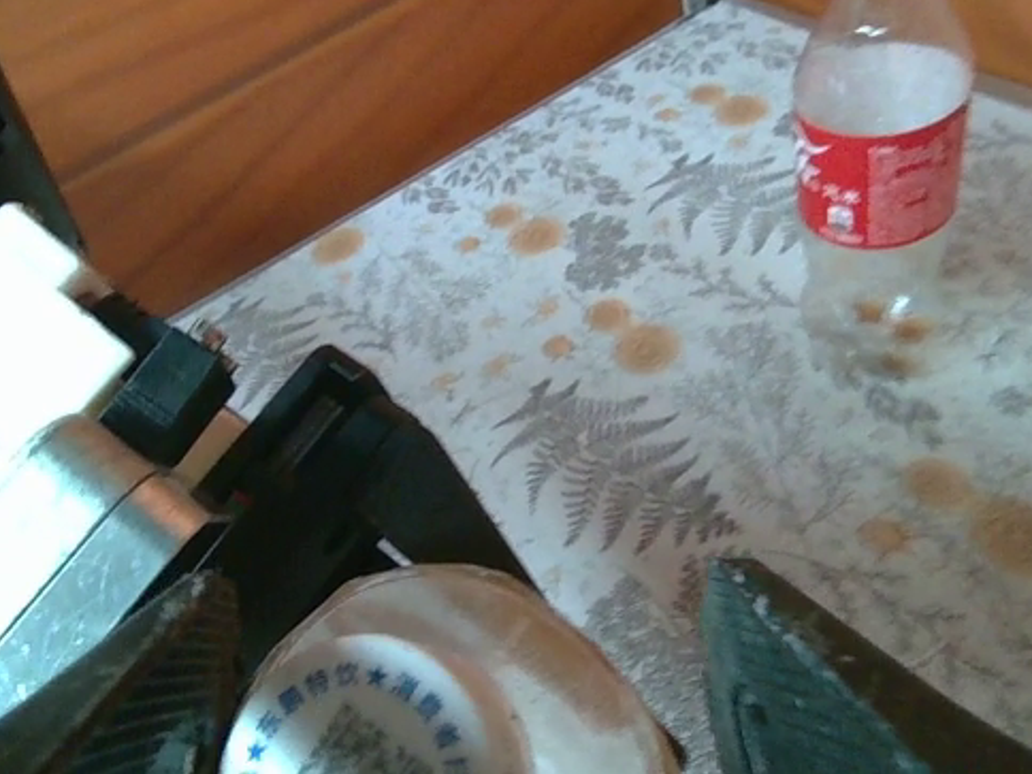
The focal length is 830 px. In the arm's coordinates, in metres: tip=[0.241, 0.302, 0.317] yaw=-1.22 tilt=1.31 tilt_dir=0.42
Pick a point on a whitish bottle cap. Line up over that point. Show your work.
Whitish bottle cap: at (442, 711)
Where the gripper would land: (472, 603)
Gap right in the picture ~ 0.000 m
Gap up in the picture ~ -0.016 m
Picture right, in the arm's axes = (cos(yaw), sin(yaw)) = (cos(-1.22), sin(-1.22)) = (0.344, -0.939)
Picture up, in the arm's axes = (-sin(yaw), cos(yaw)) = (0.939, 0.344)
Move = gap right * picture right + gap up * picture up = 0.000 * (0.344, -0.939) + (-0.016) * (0.939, 0.344) = (-0.015, -0.006) m
New position = tip + move = (0.241, 0.302) + (-0.015, -0.006) = (0.226, 0.296) m
Length of the move = sqrt((-0.015)**2 + (-0.006)**2) = 0.016 m
Lined up before the move (within 0.02 m)? 0.016 < 0.02, so yes
